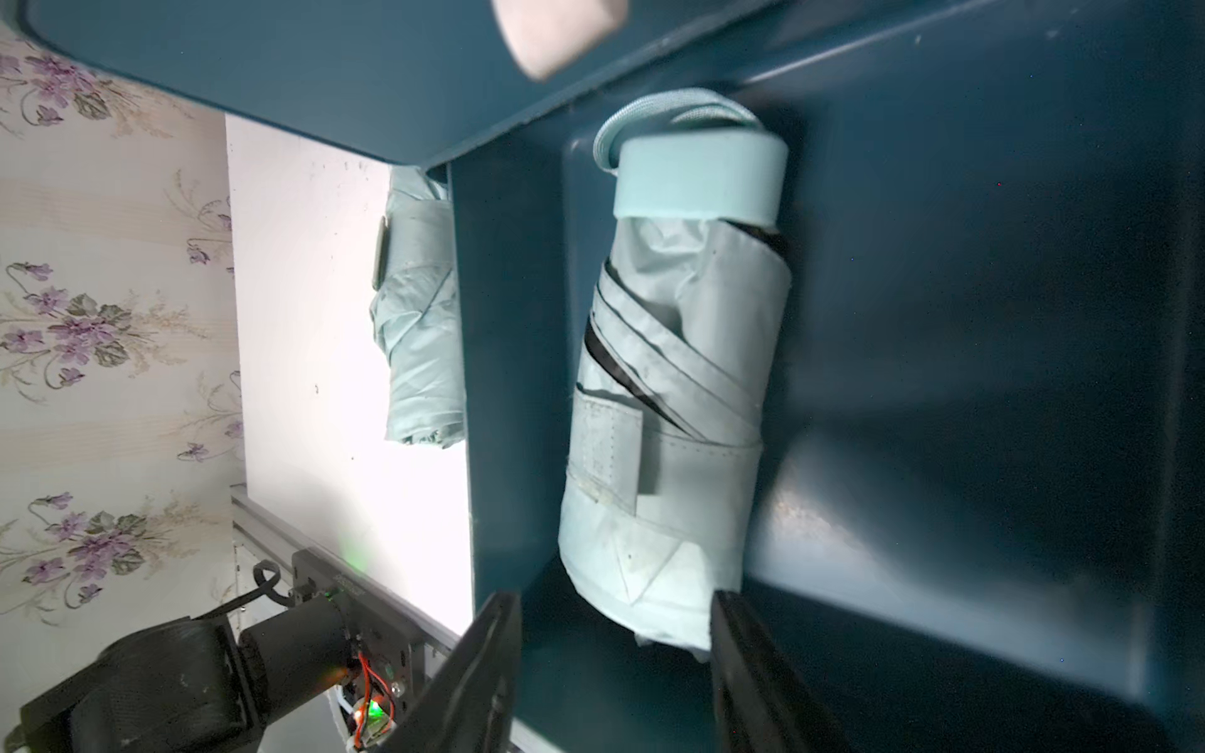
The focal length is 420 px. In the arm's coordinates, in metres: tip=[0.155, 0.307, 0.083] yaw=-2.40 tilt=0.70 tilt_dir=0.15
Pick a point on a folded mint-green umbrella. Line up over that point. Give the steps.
Folded mint-green umbrella: pixel (677, 391)
Going straight down, the gripper lands at: (686, 542)
Error right in the picture ~ -0.004 m
Error up in the picture ~ 0.043 m
Picture right, in the arm's axes = (cos(yaw), sin(yaw)) = (cos(-2.40), sin(-2.40)) = (-0.737, -0.675)
Picture up, in the arm's axes = (-sin(yaw), cos(yaw)) = (0.675, -0.737)
Move = error right * picture right + error up * picture up = -0.004 * (-0.737, -0.675) + 0.043 * (0.675, -0.737) = (0.032, -0.029) m
Target = tip + move = (0.155, 0.307) + (0.032, -0.029) = (0.187, 0.278) m
Distance to move = sqrt(0.032**2 + (-0.029)**2) = 0.043 m
Already lined up (within 0.02 m)? 0.043 >= 0.02, so no
